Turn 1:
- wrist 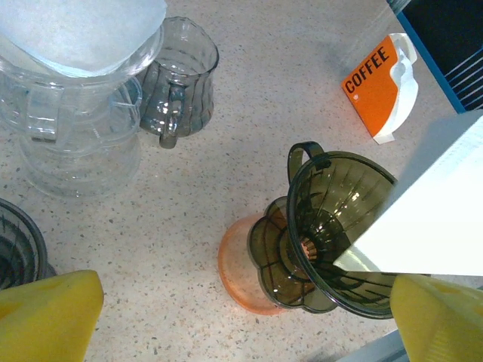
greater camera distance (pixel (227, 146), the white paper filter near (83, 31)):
pixel (227, 146)
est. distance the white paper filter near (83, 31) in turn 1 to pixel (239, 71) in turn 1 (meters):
0.320
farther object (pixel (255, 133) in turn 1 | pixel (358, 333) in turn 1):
pixel (255, 133) in turn 1
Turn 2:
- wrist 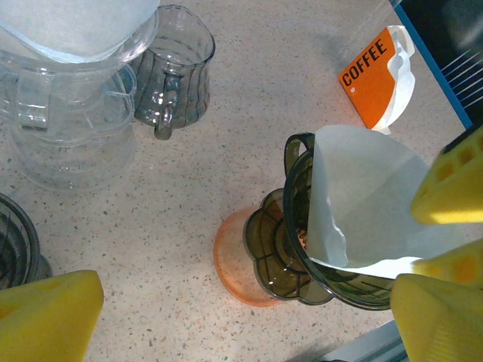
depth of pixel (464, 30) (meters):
0.668
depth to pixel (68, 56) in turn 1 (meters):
0.136
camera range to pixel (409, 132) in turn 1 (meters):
0.543
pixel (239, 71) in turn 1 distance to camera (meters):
0.441
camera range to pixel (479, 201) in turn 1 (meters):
0.138
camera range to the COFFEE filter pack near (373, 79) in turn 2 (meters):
0.459
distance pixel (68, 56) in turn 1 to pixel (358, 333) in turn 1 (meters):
0.372
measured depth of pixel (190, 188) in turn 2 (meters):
0.325
